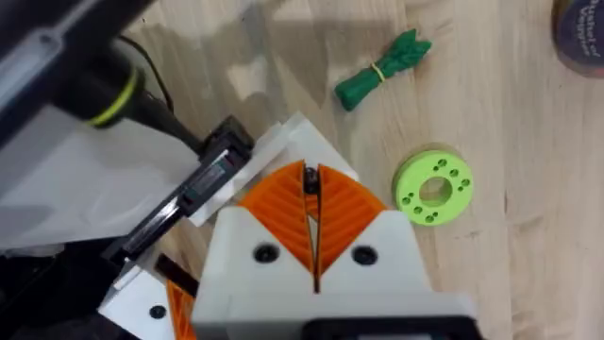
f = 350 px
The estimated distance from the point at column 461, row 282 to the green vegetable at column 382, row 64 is 12.3 in.
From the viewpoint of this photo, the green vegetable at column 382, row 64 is 13.5 in away.
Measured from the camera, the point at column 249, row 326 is 3.7 in away.
